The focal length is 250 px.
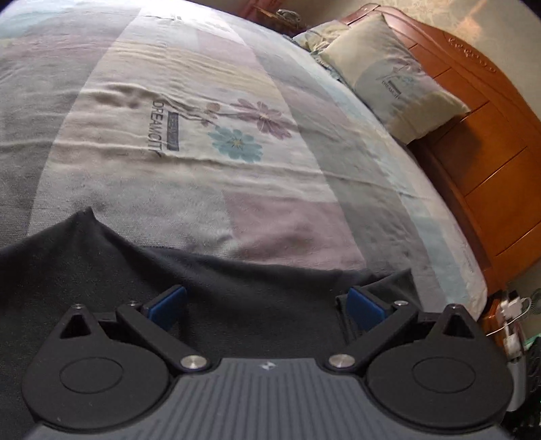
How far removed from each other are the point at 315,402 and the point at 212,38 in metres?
0.726

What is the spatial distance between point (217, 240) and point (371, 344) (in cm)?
16.0

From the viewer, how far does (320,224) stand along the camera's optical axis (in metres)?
0.292

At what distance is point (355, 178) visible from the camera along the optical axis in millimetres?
417

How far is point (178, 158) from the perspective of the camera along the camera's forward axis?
234 millimetres

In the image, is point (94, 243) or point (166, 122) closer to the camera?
point (94, 243)

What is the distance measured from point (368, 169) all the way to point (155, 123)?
0.413 metres

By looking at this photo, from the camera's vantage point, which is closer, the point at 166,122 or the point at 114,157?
the point at 114,157

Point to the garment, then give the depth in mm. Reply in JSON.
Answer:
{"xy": [101, 264], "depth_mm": 134}

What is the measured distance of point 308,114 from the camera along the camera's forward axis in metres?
0.475

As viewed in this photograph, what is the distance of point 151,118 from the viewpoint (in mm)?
244

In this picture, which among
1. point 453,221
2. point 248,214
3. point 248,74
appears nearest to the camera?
point 248,214

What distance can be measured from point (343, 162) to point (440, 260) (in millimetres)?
311

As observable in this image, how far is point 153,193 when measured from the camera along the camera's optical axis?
0.197m

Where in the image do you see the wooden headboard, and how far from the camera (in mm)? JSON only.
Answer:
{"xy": [473, 135], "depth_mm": 701}

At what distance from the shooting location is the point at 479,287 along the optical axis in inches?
21.57

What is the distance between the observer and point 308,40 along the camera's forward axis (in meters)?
1.204

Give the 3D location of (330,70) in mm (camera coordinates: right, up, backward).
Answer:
(305, 768, -1023)

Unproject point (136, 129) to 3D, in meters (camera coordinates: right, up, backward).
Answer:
(-0.136, 0.103, -0.223)
